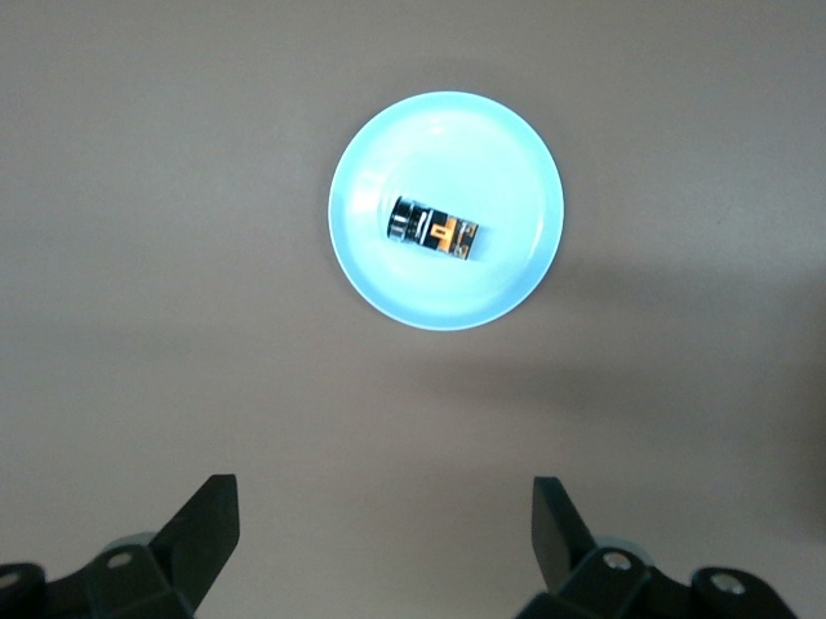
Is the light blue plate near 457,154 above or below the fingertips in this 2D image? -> above
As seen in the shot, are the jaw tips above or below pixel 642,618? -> above
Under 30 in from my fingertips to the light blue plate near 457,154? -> yes
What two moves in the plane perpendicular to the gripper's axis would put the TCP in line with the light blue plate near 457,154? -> 1.7 in to the right, 6.7 in up
